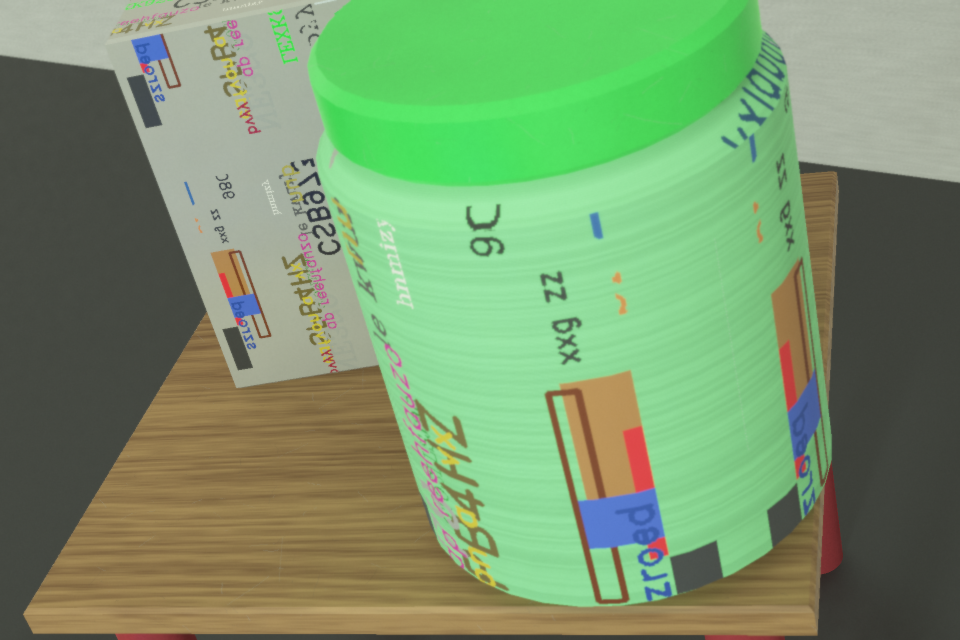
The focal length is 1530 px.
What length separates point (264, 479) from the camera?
361mm

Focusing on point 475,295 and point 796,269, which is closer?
point 475,295

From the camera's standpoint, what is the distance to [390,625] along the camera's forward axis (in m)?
0.32

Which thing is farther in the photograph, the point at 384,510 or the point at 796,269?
the point at 384,510

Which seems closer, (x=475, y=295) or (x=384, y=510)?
(x=475, y=295)

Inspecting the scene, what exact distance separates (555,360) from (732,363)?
33mm

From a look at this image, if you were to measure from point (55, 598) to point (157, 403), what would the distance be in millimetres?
70

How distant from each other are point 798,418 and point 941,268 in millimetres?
328

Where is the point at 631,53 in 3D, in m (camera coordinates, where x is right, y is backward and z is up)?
(0.024, -0.244, 0.042)

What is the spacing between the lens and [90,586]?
13.47 inches

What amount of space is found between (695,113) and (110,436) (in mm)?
427

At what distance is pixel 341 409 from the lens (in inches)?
14.85

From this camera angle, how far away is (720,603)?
296 millimetres

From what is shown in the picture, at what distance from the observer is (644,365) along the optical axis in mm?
263

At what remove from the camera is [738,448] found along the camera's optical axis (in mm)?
280

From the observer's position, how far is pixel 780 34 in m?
2.61

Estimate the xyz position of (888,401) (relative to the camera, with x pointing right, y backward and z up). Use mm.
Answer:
(143, -535, -28)
